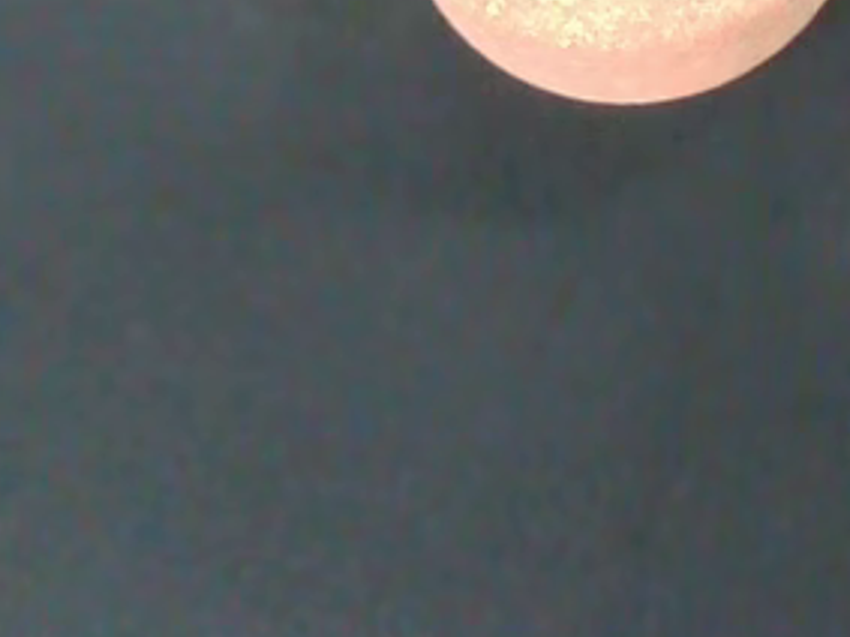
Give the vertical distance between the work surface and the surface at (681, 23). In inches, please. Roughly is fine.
Its height is 1 inch.
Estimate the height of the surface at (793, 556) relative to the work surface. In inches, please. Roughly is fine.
Its height is 0 inches.
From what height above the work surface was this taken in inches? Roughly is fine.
It's 11 inches up.
